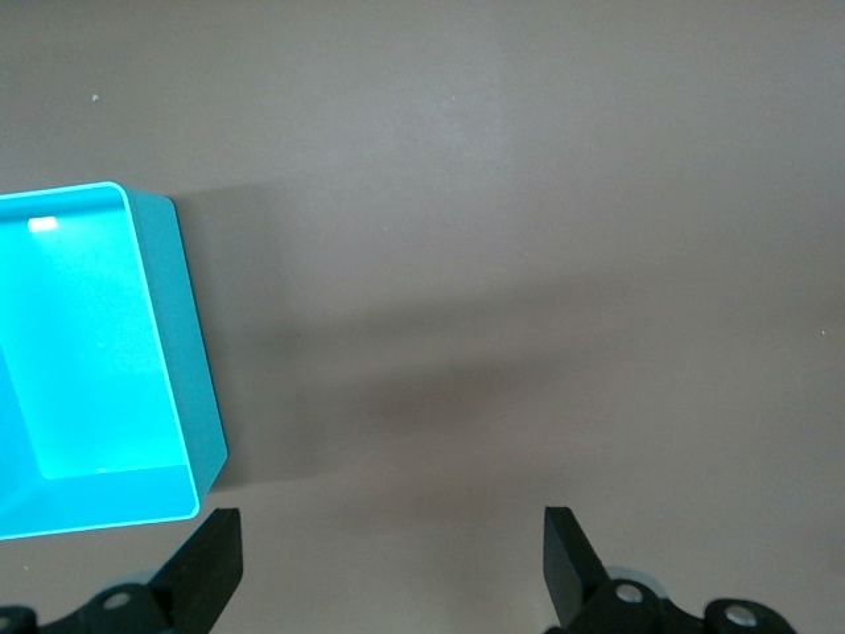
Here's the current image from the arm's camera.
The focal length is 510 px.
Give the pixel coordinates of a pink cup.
There isn't a pink cup in this view.

Find the left/right offset of the bin near (186, 332) relative to the tips of the gripper. Round it.
left: 23 centimeters

